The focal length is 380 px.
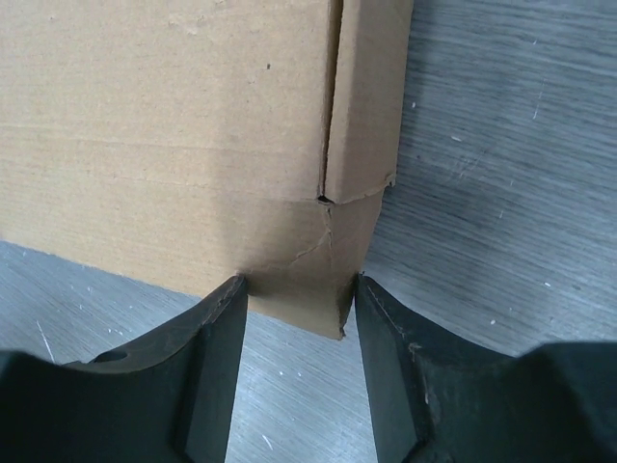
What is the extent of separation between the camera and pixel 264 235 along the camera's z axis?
133 millimetres

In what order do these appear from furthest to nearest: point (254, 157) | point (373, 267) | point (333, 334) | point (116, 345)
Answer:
point (116, 345)
point (373, 267)
point (333, 334)
point (254, 157)

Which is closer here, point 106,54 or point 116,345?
point 106,54

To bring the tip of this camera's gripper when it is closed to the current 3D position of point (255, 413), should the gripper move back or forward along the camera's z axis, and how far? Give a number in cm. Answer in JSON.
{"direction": "forward", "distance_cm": 7.6}

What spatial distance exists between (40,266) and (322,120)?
301 millimetres

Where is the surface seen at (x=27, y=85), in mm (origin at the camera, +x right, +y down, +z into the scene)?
(-124, -68, 169)

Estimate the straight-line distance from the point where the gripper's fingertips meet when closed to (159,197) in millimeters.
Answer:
64

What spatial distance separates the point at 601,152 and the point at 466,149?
0.139 feet

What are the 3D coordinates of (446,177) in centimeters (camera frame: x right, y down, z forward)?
(5.7, -2.3, 15.0)

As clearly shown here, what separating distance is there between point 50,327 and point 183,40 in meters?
0.296

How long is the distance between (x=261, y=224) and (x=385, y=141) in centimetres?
5.4

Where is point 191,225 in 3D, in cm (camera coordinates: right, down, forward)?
(-4.4, -0.4, 14.7)

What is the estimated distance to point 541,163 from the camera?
0.441 ft

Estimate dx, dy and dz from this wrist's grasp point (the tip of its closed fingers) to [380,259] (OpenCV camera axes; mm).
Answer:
(37, -7, 21)

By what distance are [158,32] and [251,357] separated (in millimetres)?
167

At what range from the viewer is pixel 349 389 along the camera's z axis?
191 mm

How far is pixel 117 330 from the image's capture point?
0.274 meters

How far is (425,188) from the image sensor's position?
0.508 feet

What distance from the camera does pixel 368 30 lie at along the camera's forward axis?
0.357 feet

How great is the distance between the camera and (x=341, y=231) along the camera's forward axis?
0.415 ft

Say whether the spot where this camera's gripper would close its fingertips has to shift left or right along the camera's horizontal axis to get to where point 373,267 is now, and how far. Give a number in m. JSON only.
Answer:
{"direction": "right", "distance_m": 0.034}

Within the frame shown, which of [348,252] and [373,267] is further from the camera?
[373,267]

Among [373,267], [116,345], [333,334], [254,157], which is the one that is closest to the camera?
[254,157]

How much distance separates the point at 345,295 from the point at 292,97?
7.2 centimetres

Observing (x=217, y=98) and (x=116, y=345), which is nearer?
(x=217, y=98)

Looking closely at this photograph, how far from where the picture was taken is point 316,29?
0.103 metres

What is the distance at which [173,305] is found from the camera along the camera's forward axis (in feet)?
0.787
